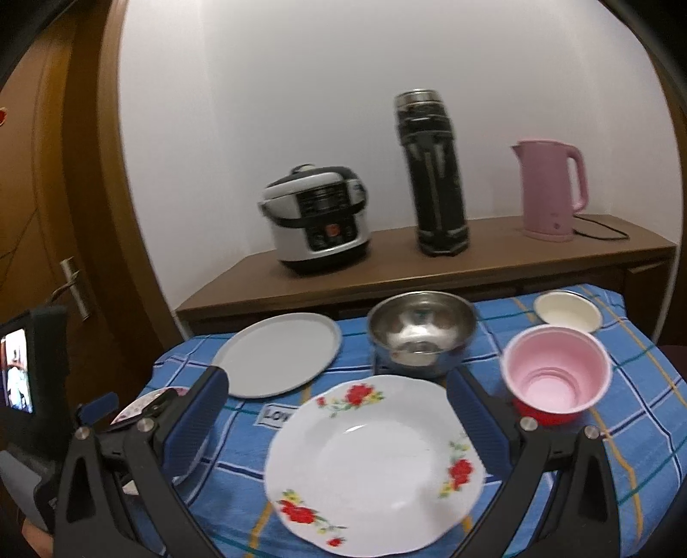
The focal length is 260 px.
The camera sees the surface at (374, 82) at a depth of 59 cm.
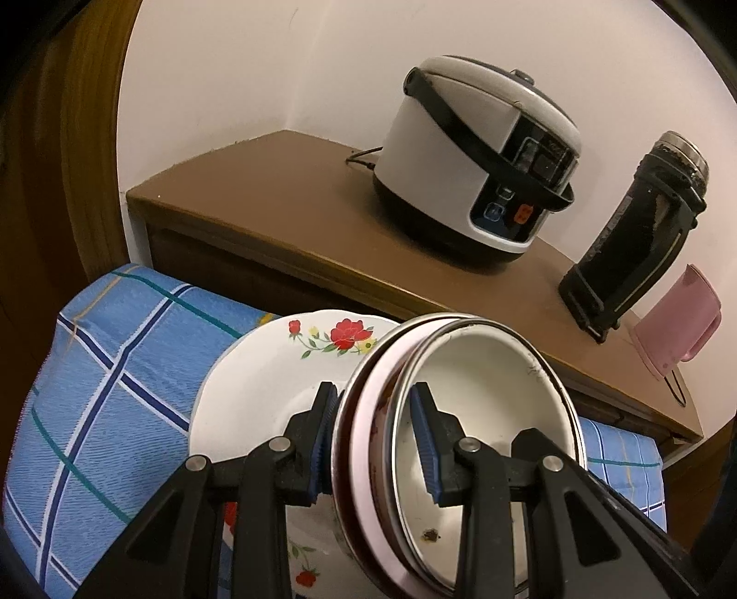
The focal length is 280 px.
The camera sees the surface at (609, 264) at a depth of 27 cm.
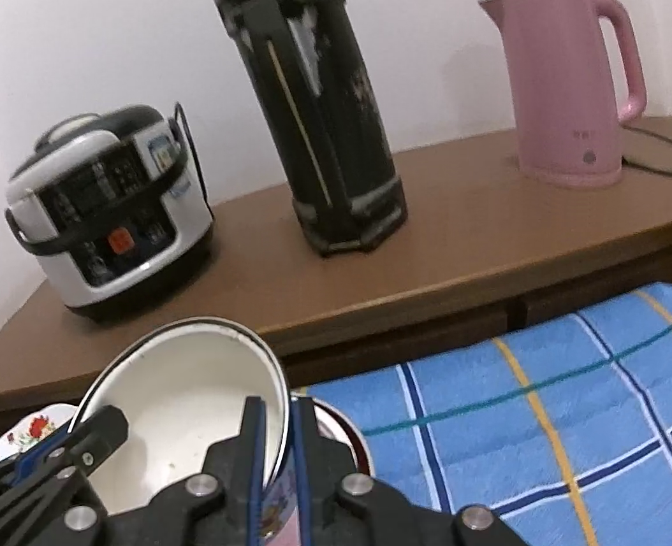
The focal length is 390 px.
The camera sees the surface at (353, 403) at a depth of 27 cm.
